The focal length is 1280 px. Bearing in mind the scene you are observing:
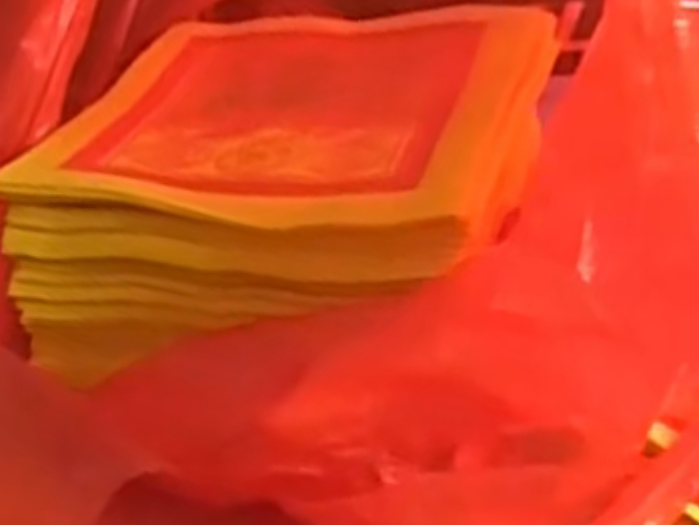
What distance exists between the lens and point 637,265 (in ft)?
1.518

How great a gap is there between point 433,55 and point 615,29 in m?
0.244

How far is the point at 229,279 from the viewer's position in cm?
58.7

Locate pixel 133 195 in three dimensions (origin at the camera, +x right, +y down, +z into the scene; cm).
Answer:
(-10.0, -3.1, 58.7)

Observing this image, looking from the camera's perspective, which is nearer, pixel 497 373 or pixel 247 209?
pixel 497 373

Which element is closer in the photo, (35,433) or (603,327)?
(603,327)

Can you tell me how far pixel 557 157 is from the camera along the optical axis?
47.6 centimetres

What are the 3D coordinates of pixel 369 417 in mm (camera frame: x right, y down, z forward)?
(8, 64, 529)

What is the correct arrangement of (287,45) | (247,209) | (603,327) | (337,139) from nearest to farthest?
(603,327)
(247,209)
(337,139)
(287,45)

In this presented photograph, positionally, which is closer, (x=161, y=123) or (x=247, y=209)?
(x=247, y=209)

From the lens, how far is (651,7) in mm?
465

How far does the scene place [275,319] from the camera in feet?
1.920

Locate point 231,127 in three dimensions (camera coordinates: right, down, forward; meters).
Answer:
(-0.061, -0.070, 0.663)

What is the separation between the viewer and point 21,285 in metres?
0.629

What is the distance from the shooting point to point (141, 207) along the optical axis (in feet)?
1.932

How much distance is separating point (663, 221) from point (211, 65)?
0.351 metres

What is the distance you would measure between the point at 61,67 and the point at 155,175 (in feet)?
0.276

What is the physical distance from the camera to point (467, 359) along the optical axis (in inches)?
19.78

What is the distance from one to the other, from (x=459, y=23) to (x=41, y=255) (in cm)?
28.0

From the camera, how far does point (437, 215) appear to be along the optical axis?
21.78 inches

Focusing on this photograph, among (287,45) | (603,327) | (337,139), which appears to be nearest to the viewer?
(603,327)

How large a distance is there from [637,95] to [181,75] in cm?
33.2

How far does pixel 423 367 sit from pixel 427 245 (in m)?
0.068
